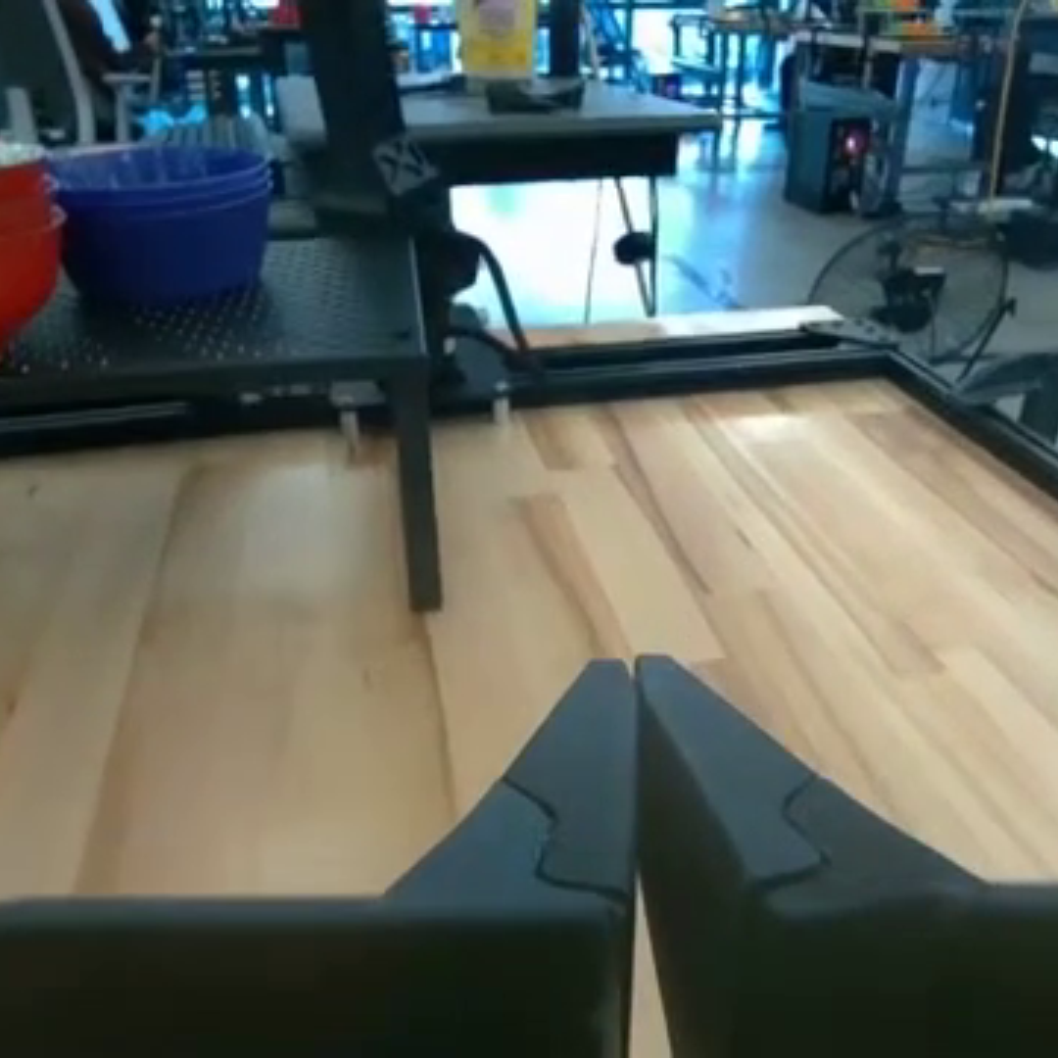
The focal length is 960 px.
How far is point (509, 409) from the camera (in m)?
0.700
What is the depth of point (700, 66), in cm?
490.1
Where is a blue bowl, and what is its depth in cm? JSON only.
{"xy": [154, 260], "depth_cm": 46.5}
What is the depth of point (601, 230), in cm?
142.3
